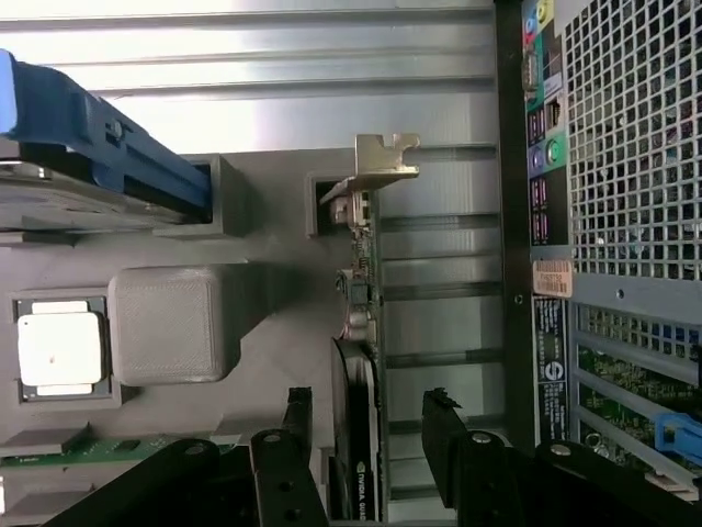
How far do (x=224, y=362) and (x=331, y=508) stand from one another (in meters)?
0.15

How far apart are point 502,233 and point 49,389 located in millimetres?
255

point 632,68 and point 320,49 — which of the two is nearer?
point 632,68

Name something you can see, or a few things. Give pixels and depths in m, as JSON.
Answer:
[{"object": "grey holder", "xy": [273, 318], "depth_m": 0.243}, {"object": "gpu", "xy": [357, 329], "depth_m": 0.173}]

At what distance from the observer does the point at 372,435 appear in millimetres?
169

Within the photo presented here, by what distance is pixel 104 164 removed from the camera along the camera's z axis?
110mm

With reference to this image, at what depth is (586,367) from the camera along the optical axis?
233 mm

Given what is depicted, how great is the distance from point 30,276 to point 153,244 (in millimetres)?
69

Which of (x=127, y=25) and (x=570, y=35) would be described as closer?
(x=570, y=35)

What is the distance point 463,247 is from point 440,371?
0.242 ft

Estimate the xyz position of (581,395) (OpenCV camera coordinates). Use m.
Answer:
(0.127, 0.070, 0.234)

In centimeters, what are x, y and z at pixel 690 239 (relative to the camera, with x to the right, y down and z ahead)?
(10.3, -0.9, 12.9)

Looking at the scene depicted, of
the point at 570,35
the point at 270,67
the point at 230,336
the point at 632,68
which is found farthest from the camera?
the point at 270,67

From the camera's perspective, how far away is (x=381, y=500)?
0.565 feet

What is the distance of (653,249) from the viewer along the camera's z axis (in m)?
0.14

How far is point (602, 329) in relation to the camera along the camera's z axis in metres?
0.21

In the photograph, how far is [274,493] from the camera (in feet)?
0.26

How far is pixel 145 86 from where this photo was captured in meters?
0.24
